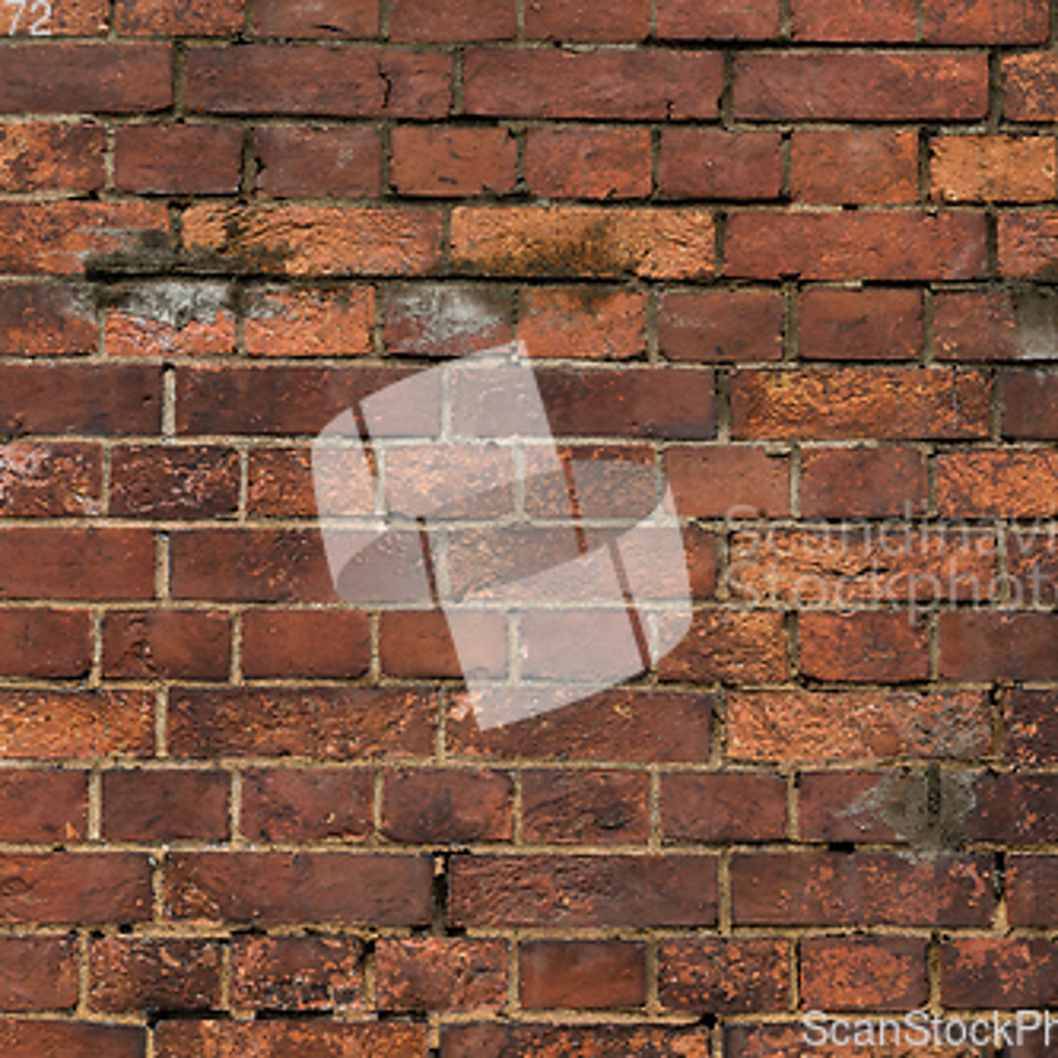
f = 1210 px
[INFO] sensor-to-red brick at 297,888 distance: 99.0 cm
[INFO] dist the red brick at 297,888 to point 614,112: 69.6 cm
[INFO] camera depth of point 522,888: 99.2 cm
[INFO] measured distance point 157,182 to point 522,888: 66.3 cm
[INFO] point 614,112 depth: 101.3 cm
